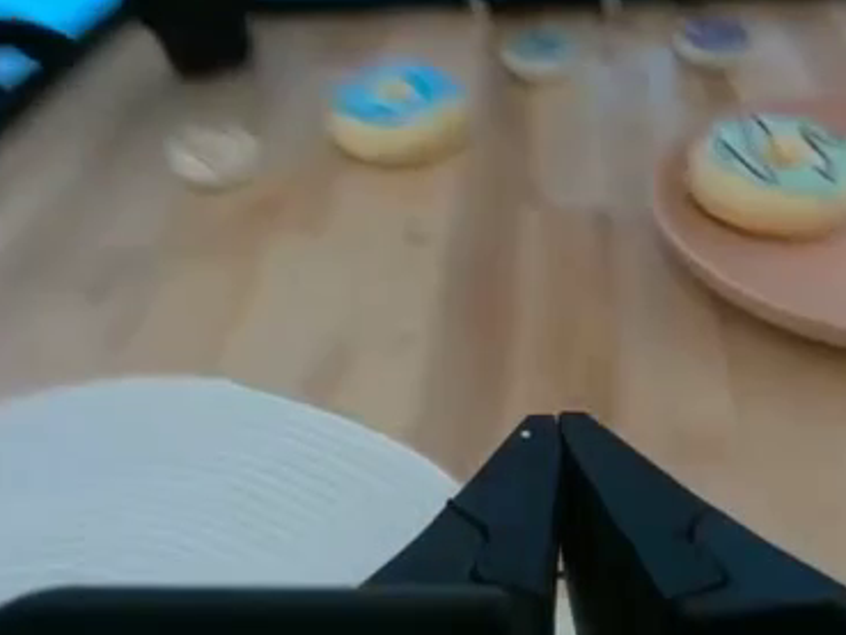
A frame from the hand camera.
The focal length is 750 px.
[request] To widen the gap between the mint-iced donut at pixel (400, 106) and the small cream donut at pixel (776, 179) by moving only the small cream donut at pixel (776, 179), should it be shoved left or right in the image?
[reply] right
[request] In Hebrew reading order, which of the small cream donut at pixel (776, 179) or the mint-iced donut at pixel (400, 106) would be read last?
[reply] the mint-iced donut
